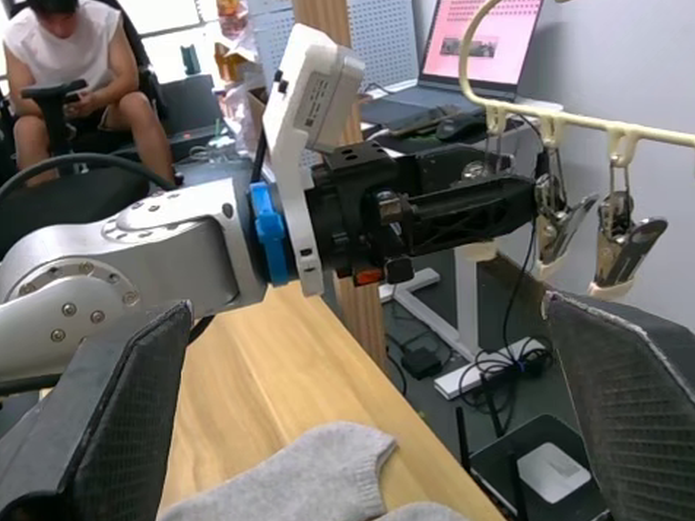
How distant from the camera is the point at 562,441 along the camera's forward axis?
3.740 ft

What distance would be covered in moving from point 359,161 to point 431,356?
47.75 inches

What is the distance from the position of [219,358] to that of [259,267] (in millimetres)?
326

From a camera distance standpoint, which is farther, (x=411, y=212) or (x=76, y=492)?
(x=411, y=212)

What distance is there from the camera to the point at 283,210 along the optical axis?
24.6 cm

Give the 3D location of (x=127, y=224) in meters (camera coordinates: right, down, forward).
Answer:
(-0.098, -0.016, 0.250)

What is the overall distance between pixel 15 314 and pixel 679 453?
0.232 metres

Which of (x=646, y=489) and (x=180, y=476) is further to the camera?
(x=180, y=476)

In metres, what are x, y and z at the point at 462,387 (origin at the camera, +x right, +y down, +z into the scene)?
(0.258, 0.288, 1.307)

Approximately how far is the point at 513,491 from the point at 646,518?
107.9 centimetres

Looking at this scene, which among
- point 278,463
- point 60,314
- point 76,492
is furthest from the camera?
point 278,463

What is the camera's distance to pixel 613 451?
3.40 inches

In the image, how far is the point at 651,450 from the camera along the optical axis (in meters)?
0.076

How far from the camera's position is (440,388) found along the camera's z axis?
131.6cm

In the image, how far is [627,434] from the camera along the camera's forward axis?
8.2 cm

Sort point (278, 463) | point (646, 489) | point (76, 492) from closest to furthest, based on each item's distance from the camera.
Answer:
point (76, 492) < point (646, 489) < point (278, 463)

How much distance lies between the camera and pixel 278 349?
0.567m

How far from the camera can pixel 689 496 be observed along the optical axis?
69mm

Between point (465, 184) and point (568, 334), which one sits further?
point (465, 184)

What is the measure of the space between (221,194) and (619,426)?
20.6 cm

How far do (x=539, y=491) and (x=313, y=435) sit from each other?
0.758 m

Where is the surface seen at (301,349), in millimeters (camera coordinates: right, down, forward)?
(-46, 88, 563)

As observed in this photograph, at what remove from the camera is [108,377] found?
2.80 inches
